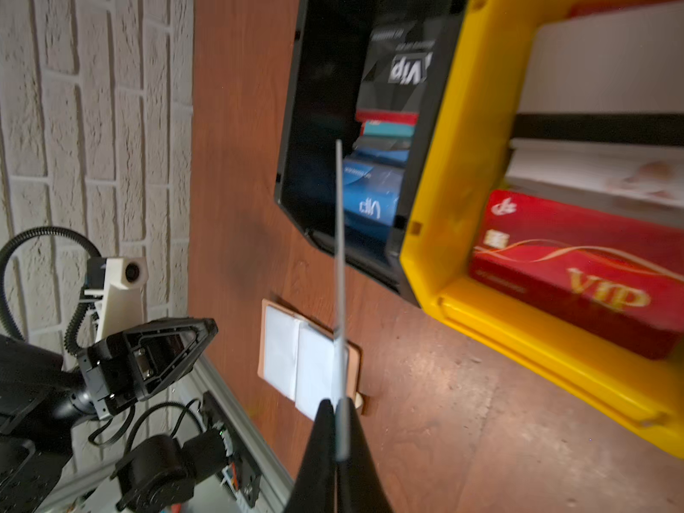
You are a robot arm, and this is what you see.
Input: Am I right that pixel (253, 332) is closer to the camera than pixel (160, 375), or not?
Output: No.
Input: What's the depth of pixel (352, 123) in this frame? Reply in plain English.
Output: Seen from the camera, pixel (352, 123) lies at a depth of 9.0 inches.
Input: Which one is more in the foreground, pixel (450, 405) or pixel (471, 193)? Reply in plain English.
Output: In this photo, of pixel (450, 405) and pixel (471, 193), the one closer to the camera is pixel (471, 193).
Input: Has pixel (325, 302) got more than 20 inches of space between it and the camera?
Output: No.
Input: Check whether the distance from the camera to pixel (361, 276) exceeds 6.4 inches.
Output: Yes.
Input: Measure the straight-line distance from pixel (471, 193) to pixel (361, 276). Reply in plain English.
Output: The estimated distance from pixel (361, 276) to pixel (471, 193) is 5.5 inches.
